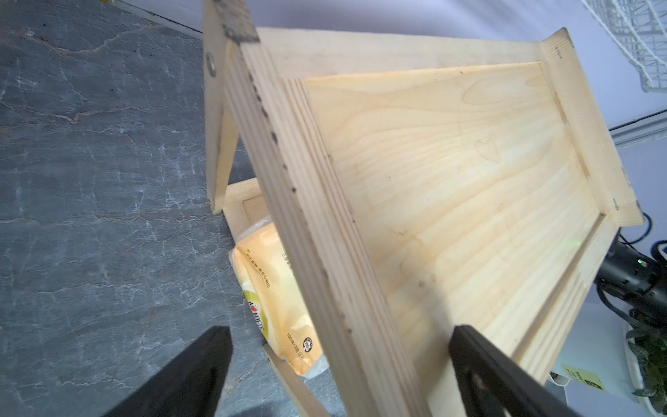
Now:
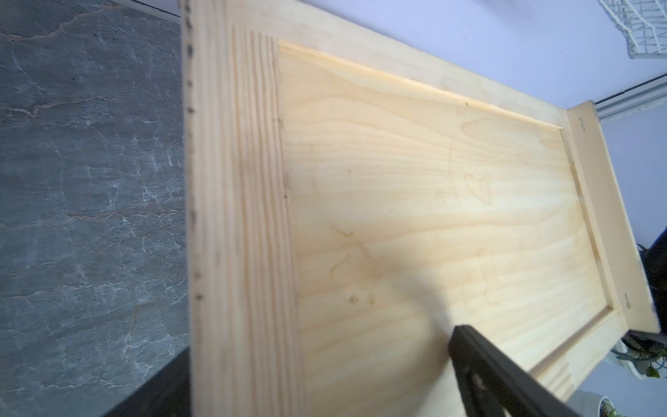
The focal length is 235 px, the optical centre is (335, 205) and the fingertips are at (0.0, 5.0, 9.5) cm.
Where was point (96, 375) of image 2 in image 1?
[109, 374]
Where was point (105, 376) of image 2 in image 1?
[118, 376]
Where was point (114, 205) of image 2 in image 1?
[139, 208]
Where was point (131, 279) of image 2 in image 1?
[149, 281]
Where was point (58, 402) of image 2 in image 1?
[72, 399]
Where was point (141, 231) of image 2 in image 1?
[162, 235]
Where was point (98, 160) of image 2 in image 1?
[127, 166]
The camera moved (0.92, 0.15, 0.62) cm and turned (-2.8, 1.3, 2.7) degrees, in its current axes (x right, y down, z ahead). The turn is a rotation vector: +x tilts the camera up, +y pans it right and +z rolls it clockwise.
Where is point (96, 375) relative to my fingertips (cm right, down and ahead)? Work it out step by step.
Same point in image 1: (109, 374)
Lens distortion: small
Corrected for the turn = (109, 374) rotated by (2.8, -1.3, -2.7) degrees = (115, 371)
Shift in x = 115 - 96 = 19 px
Pixels from centre = 115 - 335 = -220 px
Depth = (focal length * move right - pixels from centre * move ahead) / shift = (235 * 0.92 - (-220) * 0.62) / 19 = (216.2 - (-136.4)) / 19 = 352.6 / 19 = 18.6 cm
Right of the camera ≈ -19.1 cm
Down from the camera ≈ 12.7 cm
From the fingertips = (right, down, depth) - fingertips = (-19.1, 12.7, 18.6) - (0.0, 5.0, 9.5) = (-19.1, 7.7, 9.1) cm
Between the fingers? no
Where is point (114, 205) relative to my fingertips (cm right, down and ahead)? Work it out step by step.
Same point in image 1: (139, 208)
Lens distortion: small
Corrected for the turn = (139, 208) rotated by (2.8, -1.3, -2.7) degrees = (130, 206)
Shift in x = 130 - 114 = 16 px
Pixels from centre = 130 - 335 = -205 px
Depth = (focal length * move right - pixels from centre * move ahead) / shift = (235 * 0.92 - (-205) * 0.62) / 16 = (216.2 - (-127.1)) / 16 = 343.3 / 16 = 21.5 cm
Right of the camera ≈ -20.4 cm
Down from the camera ≈ 0.0 cm
From the fingertips = (right, down, depth) - fingertips = (-20.4, 0.0, 21.5) - (0.0, 5.0, 9.5) = (-20.4, -5.0, 12.0) cm
Between the fingers? no
